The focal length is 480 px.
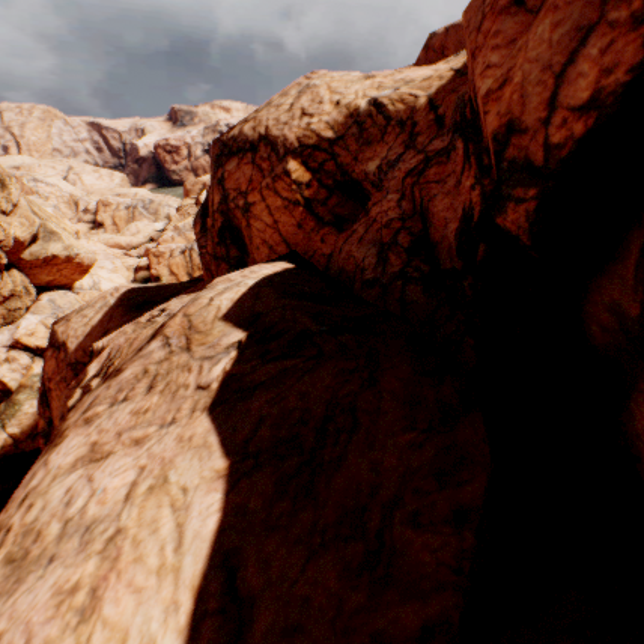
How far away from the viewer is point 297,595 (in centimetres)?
643

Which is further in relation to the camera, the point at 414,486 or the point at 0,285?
the point at 0,285

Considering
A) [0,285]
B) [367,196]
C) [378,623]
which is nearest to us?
[378,623]

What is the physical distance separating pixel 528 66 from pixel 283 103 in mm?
11404

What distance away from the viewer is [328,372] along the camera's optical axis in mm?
8911

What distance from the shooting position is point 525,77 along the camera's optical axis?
7.48 meters

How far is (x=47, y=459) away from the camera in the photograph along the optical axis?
1020 cm

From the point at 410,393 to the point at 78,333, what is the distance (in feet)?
71.1

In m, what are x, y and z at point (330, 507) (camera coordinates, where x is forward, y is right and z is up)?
(7.02, 0.16, -2.56)

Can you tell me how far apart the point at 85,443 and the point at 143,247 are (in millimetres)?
58947

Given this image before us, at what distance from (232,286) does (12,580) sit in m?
7.28

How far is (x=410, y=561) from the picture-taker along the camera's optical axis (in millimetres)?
6392

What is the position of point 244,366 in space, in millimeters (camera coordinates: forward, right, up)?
(9766, -1466, -817)

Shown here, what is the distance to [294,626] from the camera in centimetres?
620

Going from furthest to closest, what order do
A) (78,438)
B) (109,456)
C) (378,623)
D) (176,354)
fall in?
1. (176,354)
2. (78,438)
3. (109,456)
4. (378,623)

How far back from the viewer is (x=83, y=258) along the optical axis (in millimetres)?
47536

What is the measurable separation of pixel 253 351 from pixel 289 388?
4.85 ft

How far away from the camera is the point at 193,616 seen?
6.53 metres

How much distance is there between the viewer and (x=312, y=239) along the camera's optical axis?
1561 cm

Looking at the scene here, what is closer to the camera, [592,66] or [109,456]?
[592,66]

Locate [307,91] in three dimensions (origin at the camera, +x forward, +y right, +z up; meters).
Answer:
(16.77, -0.47, 8.36)

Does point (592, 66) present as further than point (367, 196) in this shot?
No

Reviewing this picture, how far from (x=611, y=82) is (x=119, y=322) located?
23130 millimetres
